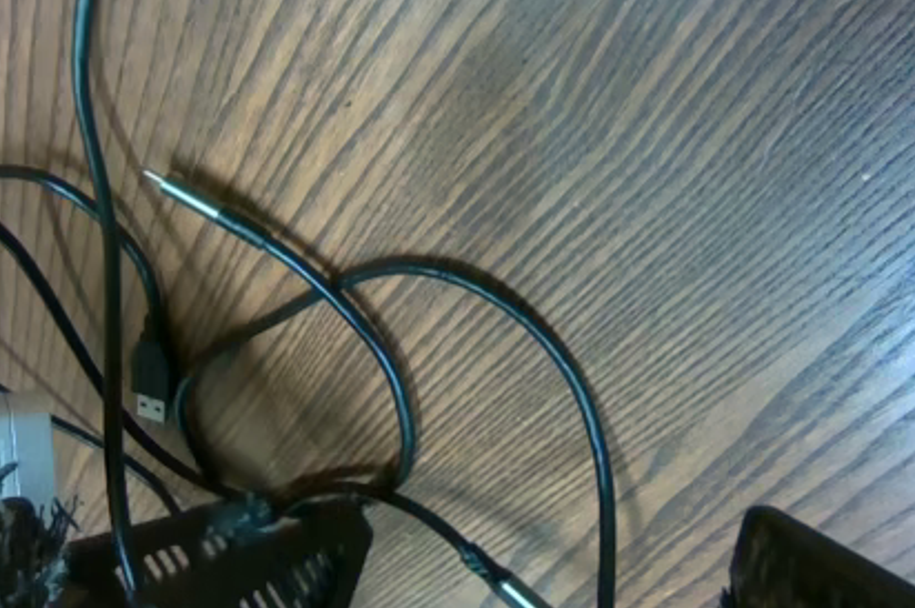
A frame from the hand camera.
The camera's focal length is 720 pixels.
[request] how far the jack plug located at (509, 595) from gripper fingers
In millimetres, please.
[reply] 198mm from the fingertips.
